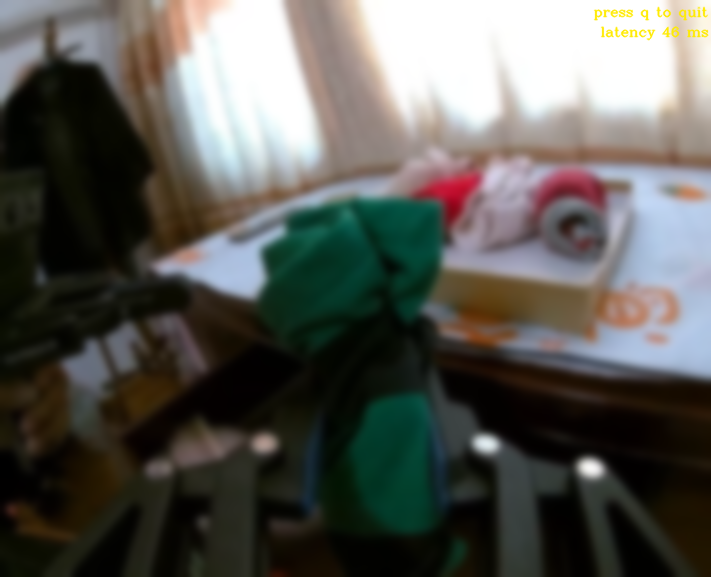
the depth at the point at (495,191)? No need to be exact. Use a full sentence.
The z-distance from the camera to the point at (495,191) is 278 mm.
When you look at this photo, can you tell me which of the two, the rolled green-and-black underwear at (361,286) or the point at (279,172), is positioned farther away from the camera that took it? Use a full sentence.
Of the pair the rolled green-and-black underwear at (361,286) and the point at (279,172), the one farther out is the point at (279,172).
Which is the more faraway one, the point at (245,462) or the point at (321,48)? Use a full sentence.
Comparing how far the point at (245,462) and the point at (321,48) are from the camera, the farther is the point at (321,48).
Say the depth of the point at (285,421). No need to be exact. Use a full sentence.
The image puts the point at (285,421) at a depth of 89 mm.
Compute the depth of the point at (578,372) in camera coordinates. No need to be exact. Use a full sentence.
The point at (578,372) appears at a camera distance of 149 mm.
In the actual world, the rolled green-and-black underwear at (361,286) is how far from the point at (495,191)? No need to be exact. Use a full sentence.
Measured point to point, the rolled green-and-black underwear at (361,286) and the point at (495,191) are 228 mm apart.
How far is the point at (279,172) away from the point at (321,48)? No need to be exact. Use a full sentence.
The point at (321,48) lies at a distance from the point at (279,172) of about 417 mm.
